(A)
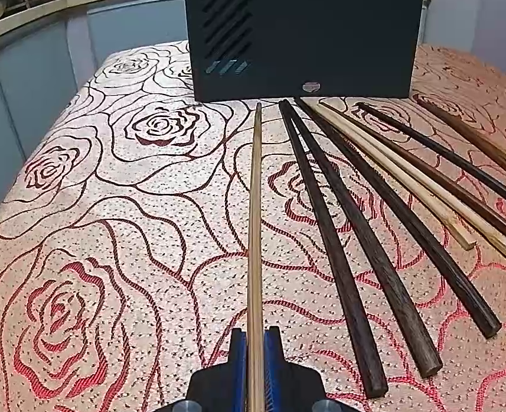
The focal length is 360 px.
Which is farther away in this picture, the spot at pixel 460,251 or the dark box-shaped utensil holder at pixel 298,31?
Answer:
the dark box-shaped utensil holder at pixel 298,31
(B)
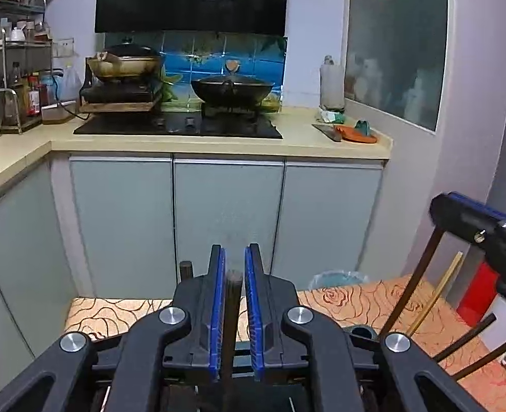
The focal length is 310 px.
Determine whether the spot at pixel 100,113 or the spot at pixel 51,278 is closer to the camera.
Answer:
the spot at pixel 51,278
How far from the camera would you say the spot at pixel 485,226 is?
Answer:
roughly 4.7 in
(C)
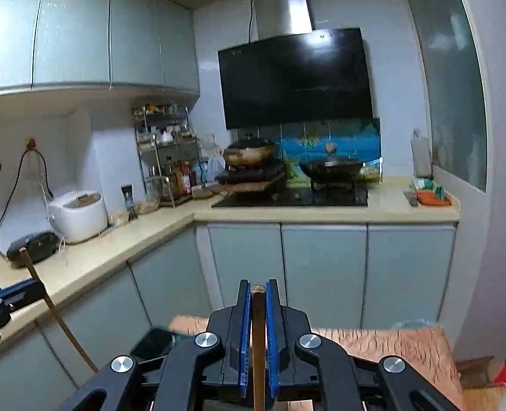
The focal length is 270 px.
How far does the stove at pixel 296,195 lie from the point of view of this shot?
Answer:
roughly 52.7 in
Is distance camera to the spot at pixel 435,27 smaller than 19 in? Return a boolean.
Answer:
false
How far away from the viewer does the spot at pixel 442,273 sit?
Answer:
roughly 35.4 in
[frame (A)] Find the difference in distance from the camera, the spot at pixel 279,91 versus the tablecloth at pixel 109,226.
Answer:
roughly 5.3 in
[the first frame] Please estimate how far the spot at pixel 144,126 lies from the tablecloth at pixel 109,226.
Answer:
roughly 4.8 in
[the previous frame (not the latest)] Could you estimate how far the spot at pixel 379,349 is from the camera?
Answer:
roughly 2.8 in
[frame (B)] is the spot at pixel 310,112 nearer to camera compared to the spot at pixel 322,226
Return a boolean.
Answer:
false
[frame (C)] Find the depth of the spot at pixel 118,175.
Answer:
roughly 51.5 in
